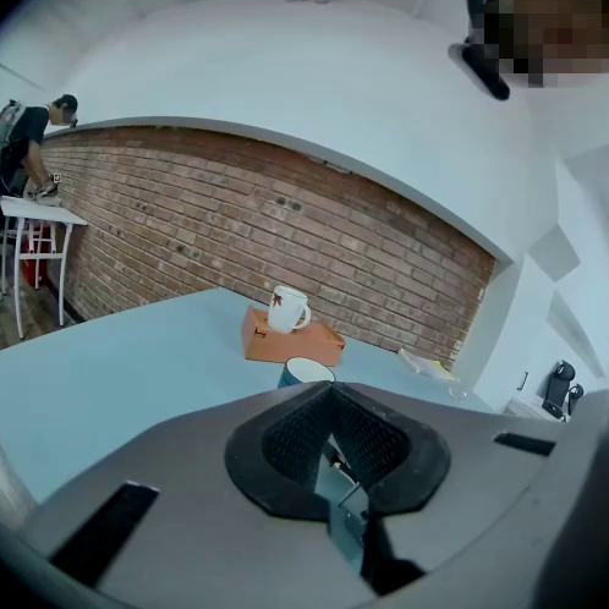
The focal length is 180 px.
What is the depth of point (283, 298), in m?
0.370
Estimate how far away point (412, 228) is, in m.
0.747
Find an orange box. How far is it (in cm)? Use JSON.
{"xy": [316, 343], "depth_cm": 41.8}
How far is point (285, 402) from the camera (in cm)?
8.1
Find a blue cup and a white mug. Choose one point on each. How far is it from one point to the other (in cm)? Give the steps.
Blue cup: pixel (300, 368), depth ≈ 25.9 cm
White mug: pixel (289, 303), depth ≈ 37.2 cm
Gap in the image plane ≈ 9.7 cm
Depth gap = 37.2 − 25.9 = 11.3 cm
Straight-line distance = √(gap in the image plane² + depth gap²) = √(9.7² + 11.3²) = 14.9 cm
